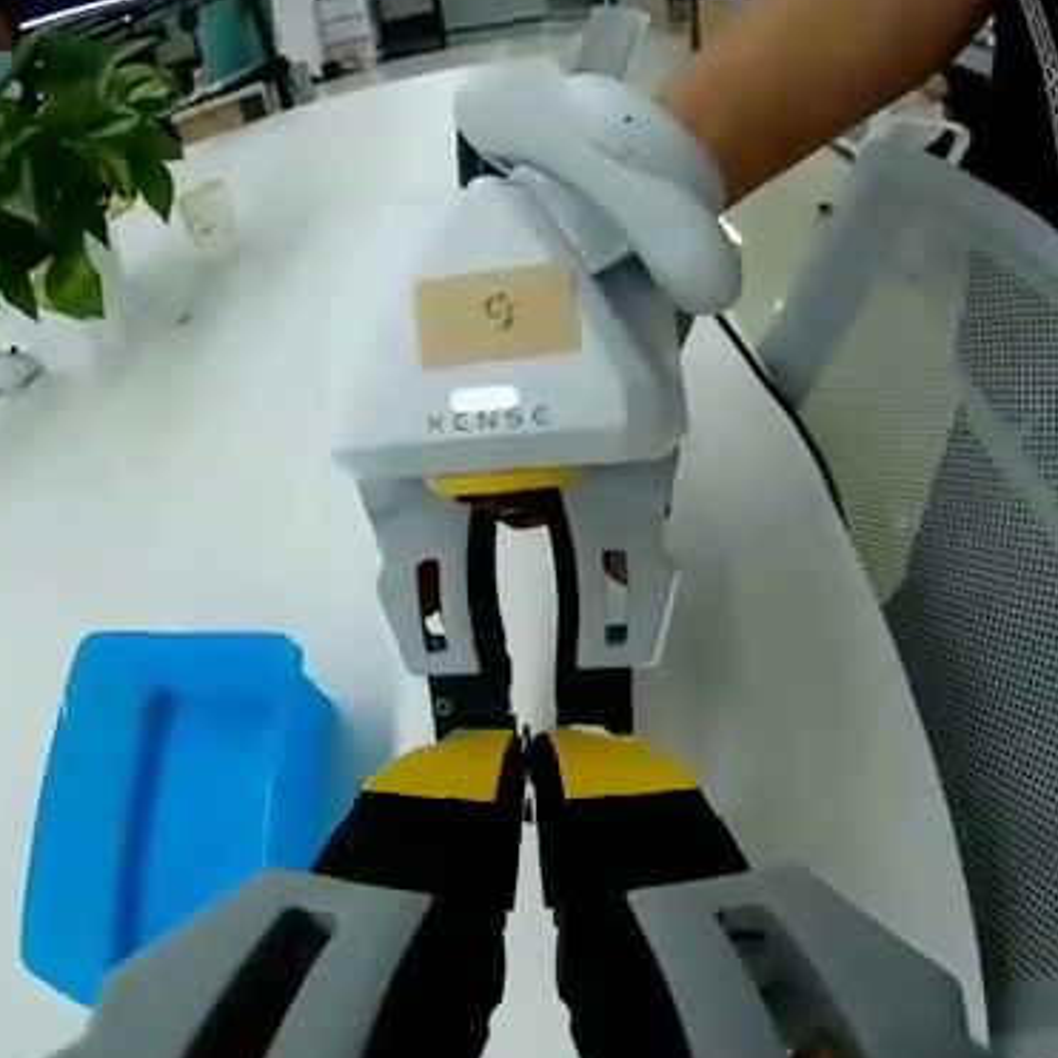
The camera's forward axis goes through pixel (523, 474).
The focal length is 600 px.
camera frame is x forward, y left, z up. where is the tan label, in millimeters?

(92, 6, 22)

